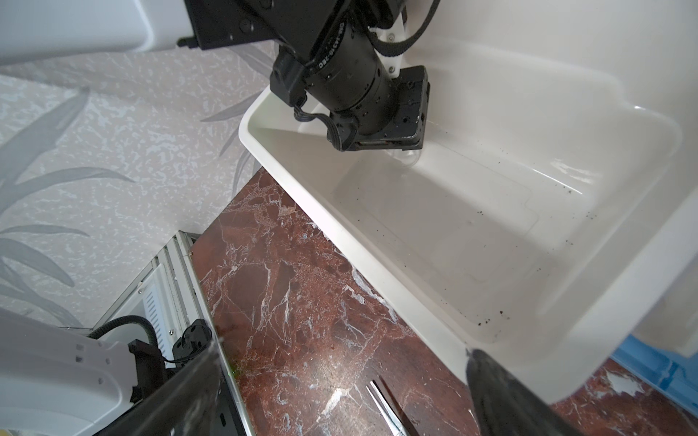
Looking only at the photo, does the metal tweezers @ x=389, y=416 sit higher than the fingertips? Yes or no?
No.
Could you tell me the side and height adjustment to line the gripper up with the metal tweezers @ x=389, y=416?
55 millimeters to the right and 209 millimeters down, roughly.
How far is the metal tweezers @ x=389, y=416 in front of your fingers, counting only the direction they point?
The metal tweezers @ x=389, y=416: 85 millimeters.
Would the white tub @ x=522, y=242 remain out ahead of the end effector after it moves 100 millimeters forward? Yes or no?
Yes
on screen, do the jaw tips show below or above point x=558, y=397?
The jaw tips appear above point x=558, y=397 in the picture.
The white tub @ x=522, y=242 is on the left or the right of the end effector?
Right!
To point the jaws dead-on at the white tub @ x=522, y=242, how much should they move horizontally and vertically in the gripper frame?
The in-plane displacement from the gripper axis to the white tub @ x=522, y=242 amounts to 202 millimeters to the right and 55 millimeters down.
